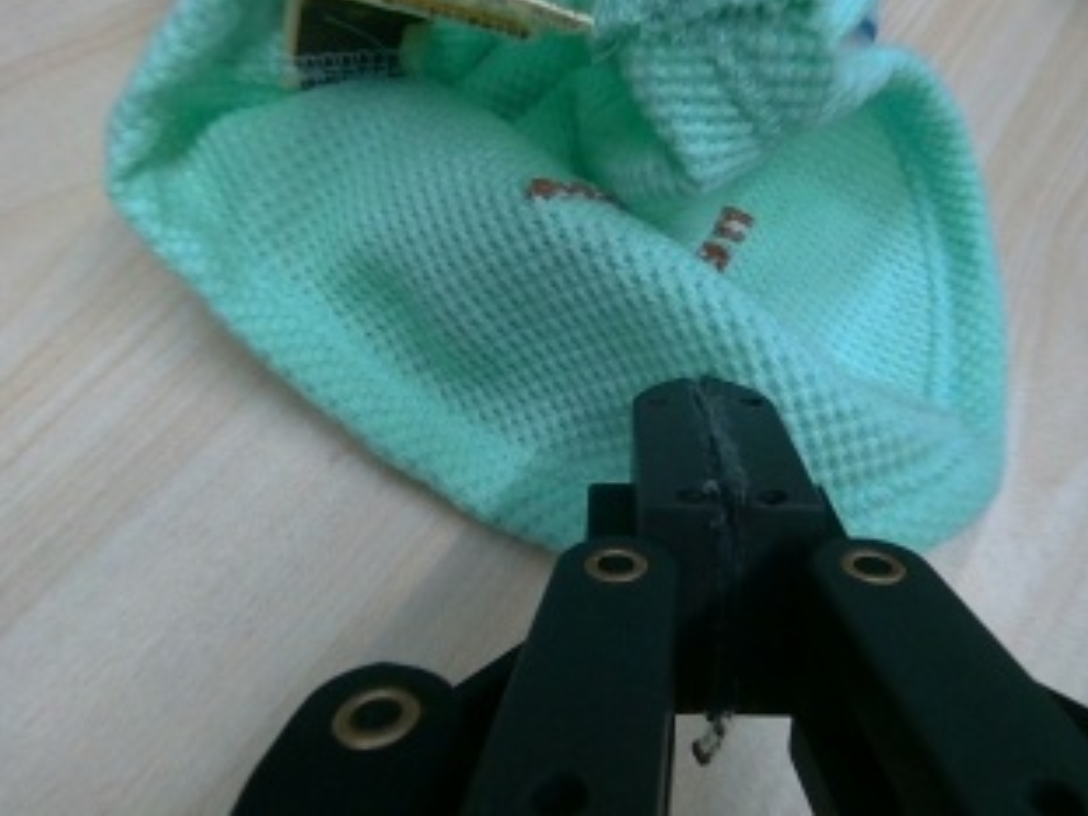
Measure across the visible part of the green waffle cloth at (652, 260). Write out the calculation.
Real size ≈ 12.8 cm
Endpoints: (166, 260), (991, 260)
Apparent size = 991 − 166 = 825 px
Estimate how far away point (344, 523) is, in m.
0.118
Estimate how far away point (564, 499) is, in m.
0.097
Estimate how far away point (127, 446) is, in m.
0.118
